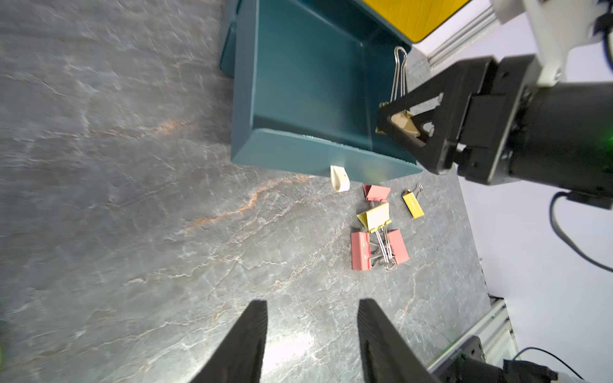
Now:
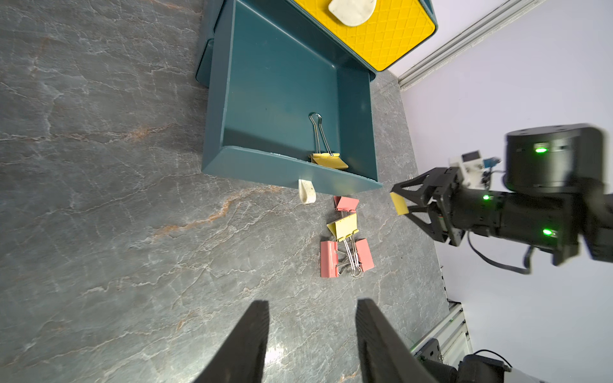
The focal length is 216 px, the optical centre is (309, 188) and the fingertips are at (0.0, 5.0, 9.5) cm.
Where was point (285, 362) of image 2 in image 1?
[319, 356]
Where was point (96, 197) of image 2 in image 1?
[132, 190]
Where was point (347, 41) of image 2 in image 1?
[380, 9]
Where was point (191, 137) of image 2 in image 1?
[218, 128]
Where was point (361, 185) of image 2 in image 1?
[394, 170]
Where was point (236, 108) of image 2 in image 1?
[263, 93]
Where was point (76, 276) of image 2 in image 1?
[118, 267]
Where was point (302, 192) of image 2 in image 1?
[334, 179]
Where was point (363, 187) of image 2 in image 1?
[396, 173]
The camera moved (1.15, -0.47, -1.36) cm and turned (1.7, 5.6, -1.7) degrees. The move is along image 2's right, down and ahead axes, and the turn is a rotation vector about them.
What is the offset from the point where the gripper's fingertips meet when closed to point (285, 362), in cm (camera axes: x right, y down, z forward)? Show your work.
Match in image 1: (319, 356)
Lens distortion: small
Without the rotation = (319, 356) rotated by (-1.7, -5.6, 1.7) degrees = (293, 367)
Parallax in x = 293 - 285 = 8 px, too small to triangulate
Depth by eye ≈ 26.9 cm
Right of the camera ≈ -3.0 cm
Down from the camera ≈ 20.3 cm
Offset = (right, down, depth) - fingertips = (-3.0, 20.3, 26.9) - (0.0, 5.0, 9.5) = (-3.0, 15.3, 17.4) cm
Would closing now pinch that exact spot? no
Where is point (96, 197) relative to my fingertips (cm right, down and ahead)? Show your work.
Match in image 1: (132, 190)
Lens distortion: small
Without the rotation = (132, 190) rotated by (-1.7, -5.6, 1.7) degrees = (93, 191)
Parallax in y = 191 - 197 = -6 px, too small to triangulate
Depth by eye ≈ 19.5 cm
Right of the camera = (x - centre x) * depth / focal length = (96 - 309) * 19.5 / 216 = -19.2 cm
Down from the camera = (y - centre y) * depth / focal length = (197 - 188) * 19.5 / 216 = 0.8 cm
Offset = (right, down, depth) - fingertips = (-19.2, 0.8, 19.5) - (0.0, 5.0, 9.5) = (-19.2, -4.2, 10.0) cm
Would closing now pinch that exact spot? no
